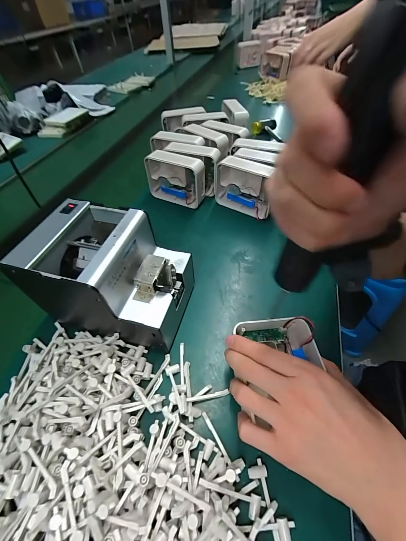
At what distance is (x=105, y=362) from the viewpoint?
300mm

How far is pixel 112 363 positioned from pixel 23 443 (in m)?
0.11

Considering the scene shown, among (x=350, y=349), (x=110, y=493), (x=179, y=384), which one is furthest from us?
(x=350, y=349)

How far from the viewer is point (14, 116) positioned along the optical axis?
803 mm

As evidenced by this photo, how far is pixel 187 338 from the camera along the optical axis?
0.35 meters

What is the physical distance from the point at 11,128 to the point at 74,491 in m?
1.06

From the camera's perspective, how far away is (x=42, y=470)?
0.24 metres

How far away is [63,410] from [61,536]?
10.4 centimetres

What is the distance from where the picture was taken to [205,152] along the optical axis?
0.49 m

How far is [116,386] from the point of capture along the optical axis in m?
0.29

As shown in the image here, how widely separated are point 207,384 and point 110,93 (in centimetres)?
128.4

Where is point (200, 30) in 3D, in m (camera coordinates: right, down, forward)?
(-0.016, -1.772, 1.758)

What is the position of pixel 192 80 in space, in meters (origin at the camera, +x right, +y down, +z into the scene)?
(-0.051, -0.899, 1.123)

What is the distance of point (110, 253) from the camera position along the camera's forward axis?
263mm

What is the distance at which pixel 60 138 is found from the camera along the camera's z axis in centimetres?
81.6

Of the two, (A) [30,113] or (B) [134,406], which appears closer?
(B) [134,406]

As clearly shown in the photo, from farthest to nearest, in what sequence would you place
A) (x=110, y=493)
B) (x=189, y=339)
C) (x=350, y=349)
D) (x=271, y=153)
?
(x=350, y=349)
(x=271, y=153)
(x=189, y=339)
(x=110, y=493)

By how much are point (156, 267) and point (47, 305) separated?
0.16 metres

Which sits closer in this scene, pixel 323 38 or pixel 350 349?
pixel 323 38

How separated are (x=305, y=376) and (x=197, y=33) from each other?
7.841 ft

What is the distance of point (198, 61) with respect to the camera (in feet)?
5.19

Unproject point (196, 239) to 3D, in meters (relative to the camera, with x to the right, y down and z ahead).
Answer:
(-0.014, -0.064, 0.489)
